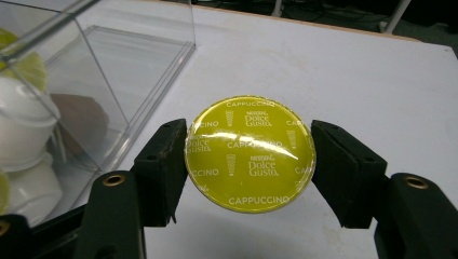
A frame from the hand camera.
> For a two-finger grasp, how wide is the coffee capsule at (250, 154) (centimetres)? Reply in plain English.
For the coffee capsule at (250, 154), the width is 4.6 centimetres.
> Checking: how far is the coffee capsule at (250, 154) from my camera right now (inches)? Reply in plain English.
Measured from the camera, the coffee capsule at (250, 154) is 3.2 inches away.
